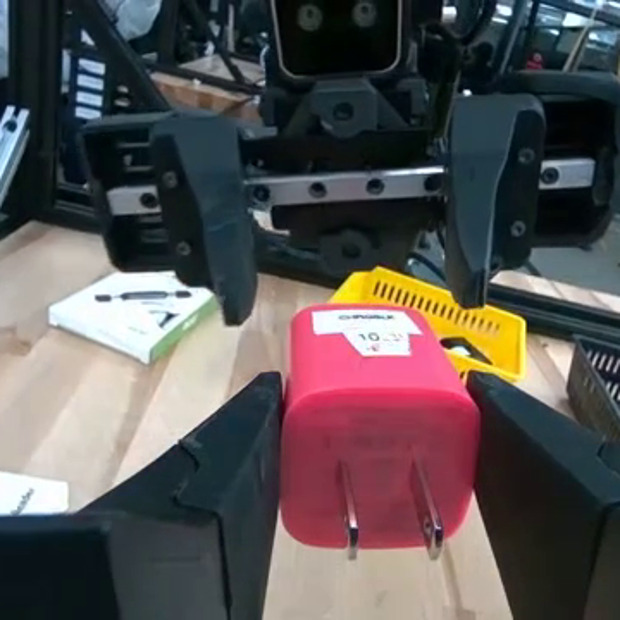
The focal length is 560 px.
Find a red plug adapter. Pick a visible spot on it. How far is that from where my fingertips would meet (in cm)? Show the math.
Where the fingertips would meet: pixel (386, 403), depth ≈ 10.9 cm
Red plug adapter: pixel (381, 414), depth ≈ 8.9 cm
Forward = object depth - fingertip depth = 8.9 - 10.9 = -2.0 cm
Right of the fingertips ≈ -0.3 cm
Down from the fingertips ≈ -0.2 cm
Distance = √(forward² + right² + down²) = √((-2.0)² + (-0.3)² + (-0.2)²) = 2.0 cm
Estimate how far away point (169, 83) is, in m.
1.420
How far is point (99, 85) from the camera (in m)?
1.512
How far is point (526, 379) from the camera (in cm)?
50.6
